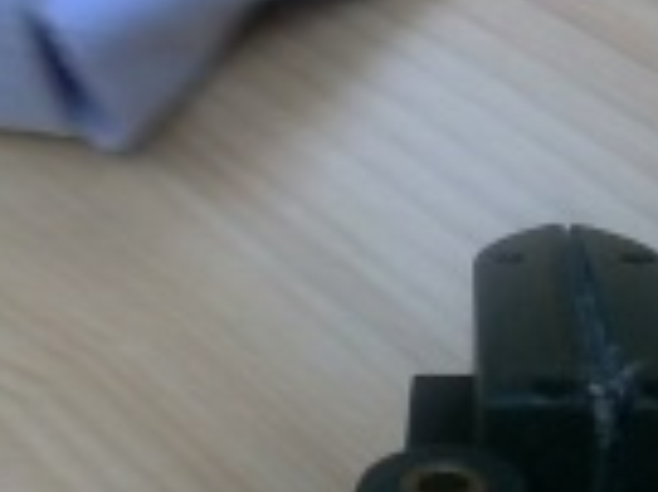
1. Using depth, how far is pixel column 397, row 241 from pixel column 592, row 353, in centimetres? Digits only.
7.9
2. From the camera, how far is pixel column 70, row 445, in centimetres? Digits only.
15.3
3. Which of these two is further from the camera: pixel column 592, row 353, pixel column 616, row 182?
pixel column 616, row 182
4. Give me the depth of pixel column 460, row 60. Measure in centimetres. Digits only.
17.6
